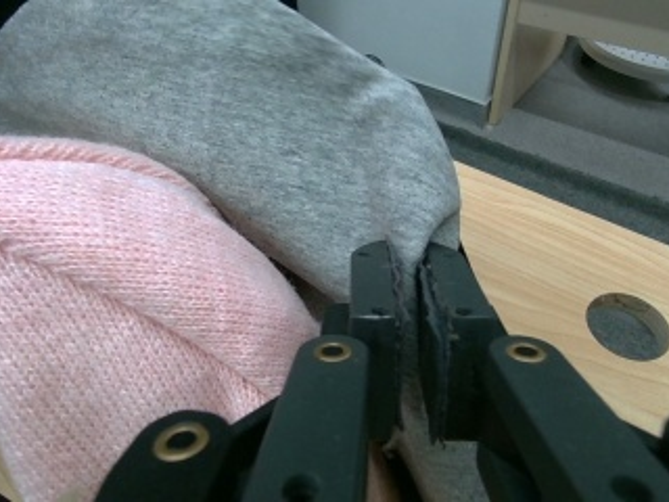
Query: How far apart are point [504, 247] and point [527, 63] in real space, point to point? No need to be exact.
Result: 134 cm.
Query: How far apart are point [19, 411] and point [605, 162] in real space, point to point? No need to be exact.
Result: 146 cm.
Query: How far apart are point [245, 438] and point [527, 260] in real space, point to point? No need to be exact.
Result: 29 cm.
Query: Along the viewing direction, how far away is point [504, 247]? No need to be exact.
Result: 32 cm.
